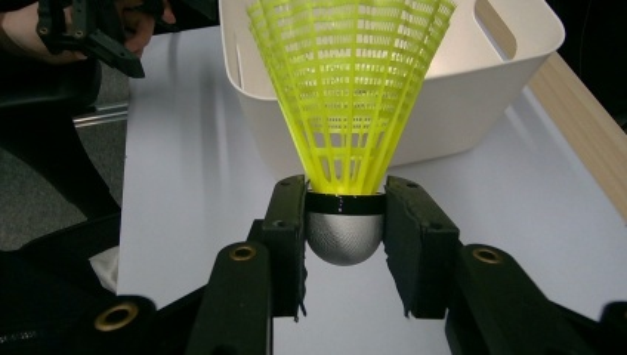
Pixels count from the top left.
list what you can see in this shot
A yellow shuttlecock, black gripper jaws, a white bin, a white tabletop, a wooden strip, and part of a person's hand near another black gripper.
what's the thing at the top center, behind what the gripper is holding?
a white plastic bin
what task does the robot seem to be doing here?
moving a shuttlecock into or out of a bin
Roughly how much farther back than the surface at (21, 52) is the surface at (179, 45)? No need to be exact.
Approximately 140 millimeters
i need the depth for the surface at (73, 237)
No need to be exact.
Approximately 512 millimeters
